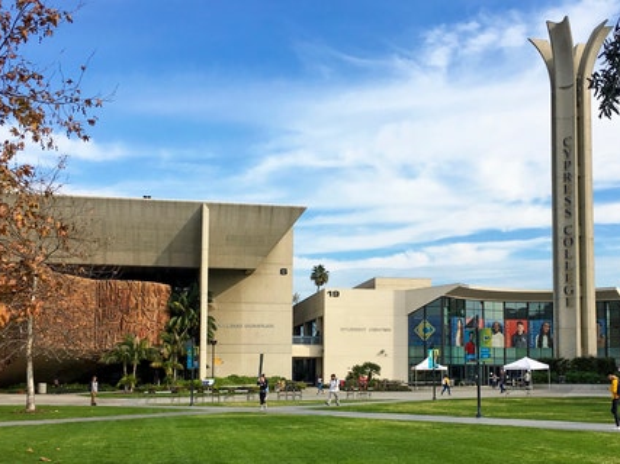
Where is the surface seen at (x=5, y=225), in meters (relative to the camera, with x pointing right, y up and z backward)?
(-3.92, 0.08, -10.70)

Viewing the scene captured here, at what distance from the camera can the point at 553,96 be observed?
244 ft

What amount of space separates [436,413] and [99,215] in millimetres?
43823

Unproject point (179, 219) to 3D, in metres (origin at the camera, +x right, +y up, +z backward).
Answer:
(-11.16, 1.06, -70.62)

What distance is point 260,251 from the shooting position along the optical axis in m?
72.3

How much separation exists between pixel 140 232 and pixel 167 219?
2.54 m

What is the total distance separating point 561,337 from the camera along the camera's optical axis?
73384mm

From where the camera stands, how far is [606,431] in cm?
2283

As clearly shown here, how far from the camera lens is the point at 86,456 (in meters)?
17.4

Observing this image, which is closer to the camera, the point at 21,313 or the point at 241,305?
the point at 21,313

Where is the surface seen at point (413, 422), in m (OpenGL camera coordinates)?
(3.30, -6.11, -26.15)

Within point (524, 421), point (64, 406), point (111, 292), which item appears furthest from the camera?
point (111, 292)

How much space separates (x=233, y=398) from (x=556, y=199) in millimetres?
36613

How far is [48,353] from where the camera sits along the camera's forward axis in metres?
57.5

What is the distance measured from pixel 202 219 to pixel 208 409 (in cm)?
3521

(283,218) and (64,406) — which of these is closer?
(64,406)

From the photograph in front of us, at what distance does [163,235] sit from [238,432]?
49.4m

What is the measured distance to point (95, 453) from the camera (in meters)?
17.9

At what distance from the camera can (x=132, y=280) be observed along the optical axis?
75.5m

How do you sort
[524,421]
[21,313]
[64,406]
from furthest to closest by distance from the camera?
[64,406] > [524,421] > [21,313]

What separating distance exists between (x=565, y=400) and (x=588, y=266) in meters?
31.2

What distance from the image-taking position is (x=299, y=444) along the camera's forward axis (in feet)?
63.3

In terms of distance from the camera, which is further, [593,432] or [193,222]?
[193,222]
